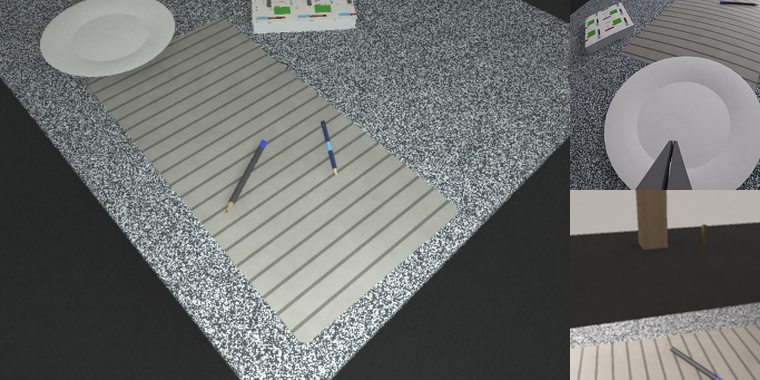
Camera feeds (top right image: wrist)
Not the pixel distance, the real one: how far is the plate seen at <689, 116> from the spot at <616, 182>?
A. 6.2 inches B. 3.7 inches C. 2.2 inches
Answer: A
Please compare the plate seen at <689, 116> and the pen seen at <738, 3> and say which is nearer to the camera.
A. the plate B. the pen
Answer: A
Tell me how far into the scene the book seen at <607, 27> sits, measured from the camera.
A. 32.4 inches B. 15.6 inches C. 67.3 inches
Answer: B
Give an estimate of the distance between the pen seen at <738, 3> and the book seen at <607, 27>.
A. 16.6 inches B. 9.9 inches
Answer: A
Roughly how far is the spot at <705, 47> from the spot at <586, 52> in the actual scene?
A. 7.8 inches B. 3.0 inches C. 4.8 inches D. 12.6 inches
Answer: D
Please tell me the depth of the spot at <616, 182> as seen from the camera.
A. 71.3 inches B. 8.2 inches C. 34.6 inches D. 16.8 inches
Answer: B
Is the spot at <705, 47> at a shallower depth than the spot at <585, 53>?
A. Yes B. No
Answer: A
Does the gap between the lens and the spot at <625, 22> exceed 10 inches?
A. No B. Yes
Answer: B
